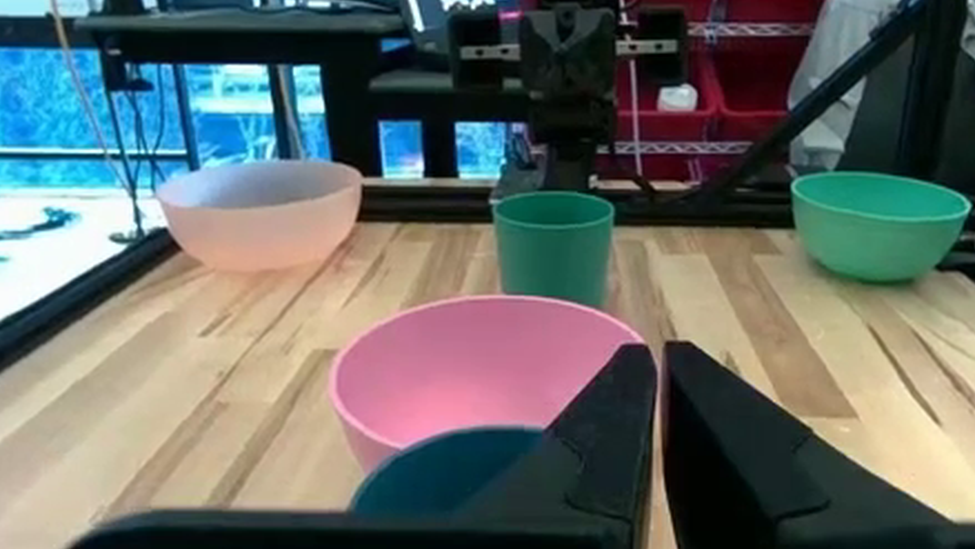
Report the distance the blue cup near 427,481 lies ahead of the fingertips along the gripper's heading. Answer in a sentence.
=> The forward distance from the fingertips along the gripper's pointing direction to the blue cup near 427,481 is 9.2 cm.
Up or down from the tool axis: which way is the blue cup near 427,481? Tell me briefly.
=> Shift down.
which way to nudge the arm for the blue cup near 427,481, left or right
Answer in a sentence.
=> Relative to the end effector, the blue cup near 427,481 falls on the left.
